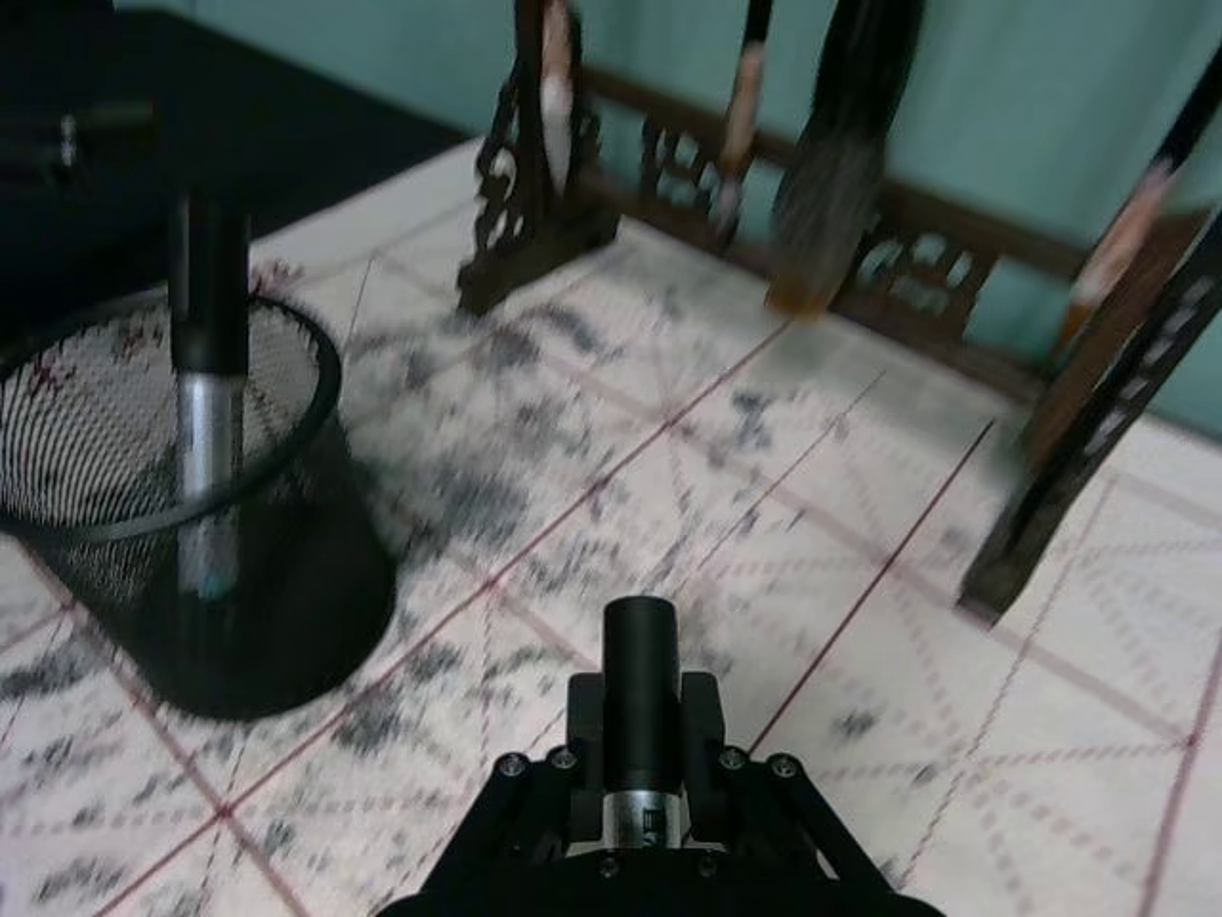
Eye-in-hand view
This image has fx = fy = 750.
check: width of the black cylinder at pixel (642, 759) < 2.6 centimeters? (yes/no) Yes.
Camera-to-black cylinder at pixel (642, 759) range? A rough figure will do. 14 centimeters.
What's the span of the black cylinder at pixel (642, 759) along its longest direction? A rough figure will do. 4 centimeters.
